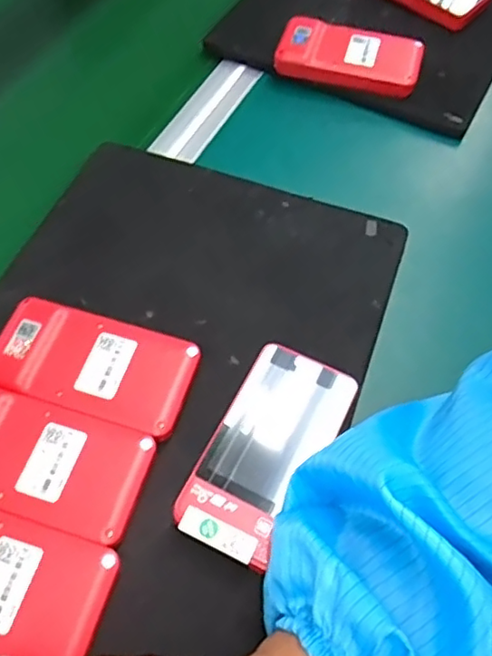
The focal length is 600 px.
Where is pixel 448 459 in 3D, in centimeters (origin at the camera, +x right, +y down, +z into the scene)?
(9.6, 6.3, 29.0)

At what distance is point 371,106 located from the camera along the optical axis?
50.8 cm

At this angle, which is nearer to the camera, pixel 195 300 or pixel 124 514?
pixel 124 514

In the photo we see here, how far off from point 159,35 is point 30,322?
3.677ft

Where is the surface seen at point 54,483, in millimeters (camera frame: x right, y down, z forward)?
(-101, 82, 320)

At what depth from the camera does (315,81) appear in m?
0.515

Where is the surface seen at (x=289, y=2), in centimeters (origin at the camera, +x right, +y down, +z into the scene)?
(4.2, -31.4, 57.6)

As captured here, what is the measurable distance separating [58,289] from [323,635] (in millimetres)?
267

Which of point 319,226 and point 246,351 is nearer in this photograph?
point 246,351

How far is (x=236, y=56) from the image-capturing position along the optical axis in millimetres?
547

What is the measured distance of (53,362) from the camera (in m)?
0.356

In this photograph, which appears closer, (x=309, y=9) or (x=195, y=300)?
(x=195, y=300)

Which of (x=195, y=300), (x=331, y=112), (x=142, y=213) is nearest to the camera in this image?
(x=195, y=300)

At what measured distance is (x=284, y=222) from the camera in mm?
435

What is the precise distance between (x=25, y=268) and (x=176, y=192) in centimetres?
12.4

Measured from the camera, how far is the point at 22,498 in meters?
0.315

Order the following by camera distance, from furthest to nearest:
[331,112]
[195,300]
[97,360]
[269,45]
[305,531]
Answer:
[269,45] → [331,112] → [195,300] → [97,360] → [305,531]

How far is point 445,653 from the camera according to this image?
24.0 centimetres

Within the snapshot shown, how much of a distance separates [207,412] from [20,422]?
0.348 feet

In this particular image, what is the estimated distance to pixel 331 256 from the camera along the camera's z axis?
1.391ft

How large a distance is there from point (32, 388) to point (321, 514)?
0.581 feet

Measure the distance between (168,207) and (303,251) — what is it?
0.351 feet

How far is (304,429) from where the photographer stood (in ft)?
1.108
